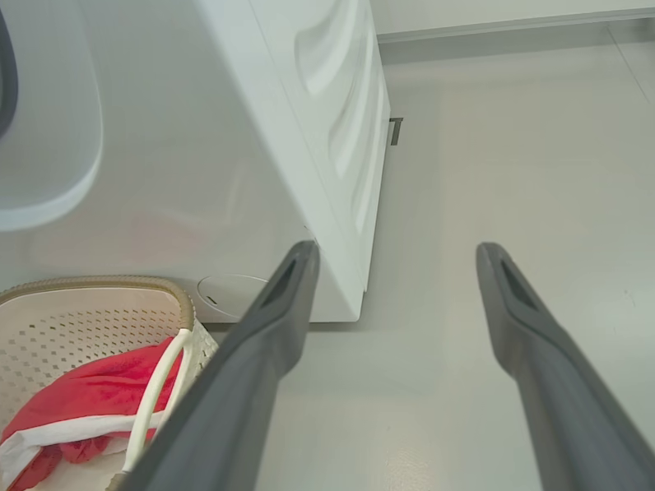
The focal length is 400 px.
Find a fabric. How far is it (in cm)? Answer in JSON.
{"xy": [72, 423], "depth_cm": 33.9}
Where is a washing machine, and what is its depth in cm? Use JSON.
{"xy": [123, 100], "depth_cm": 23.0}
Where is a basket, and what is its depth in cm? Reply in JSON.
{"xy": [62, 322], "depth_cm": 42.8}
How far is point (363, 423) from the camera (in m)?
0.387
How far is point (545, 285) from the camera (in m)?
0.455
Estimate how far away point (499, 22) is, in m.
0.744
